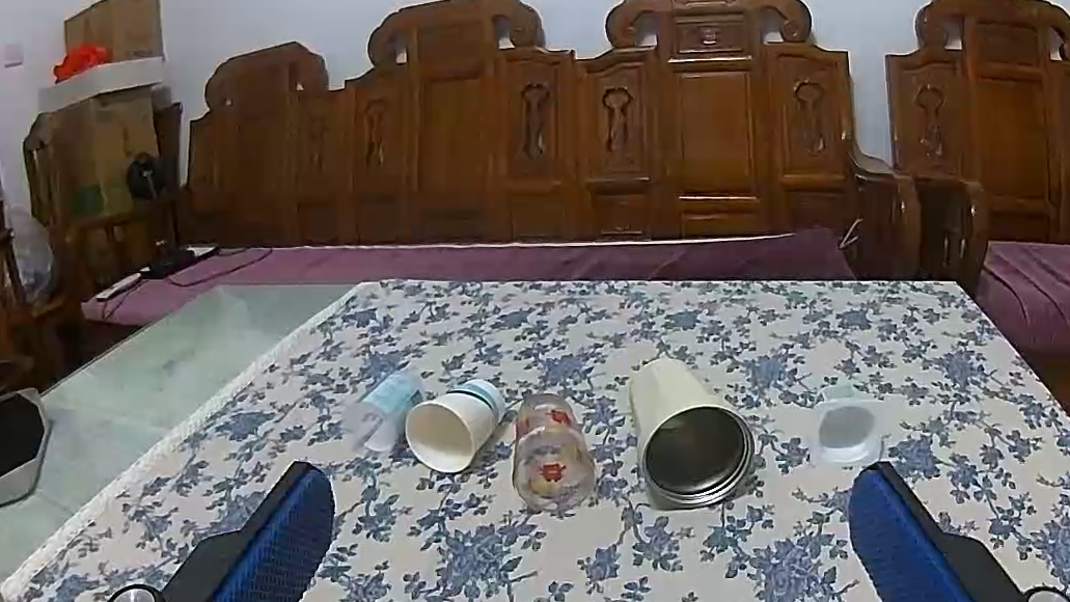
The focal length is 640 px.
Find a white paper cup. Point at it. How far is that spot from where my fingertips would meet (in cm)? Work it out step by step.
Where the fingertips would meet: pixel (596, 468), depth ≈ 12.9 cm
White paper cup: pixel (447, 429), depth ≈ 54.5 cm
Forward = object depth - fingertip depth = 54.5 - 12.9 = 41.6 cm
Right of the fingertips ≈ -12.8 cm
Down from the fingertips ≈ 8.4 cm
Distance = sqrt(forward^2 + right^2 + down^2) = sqrt(41.6^2 + (-12.8)^2 + 8.4^2) = 44.3 cm
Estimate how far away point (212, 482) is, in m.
0.537
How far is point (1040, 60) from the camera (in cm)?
129.3
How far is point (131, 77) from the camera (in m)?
1.684
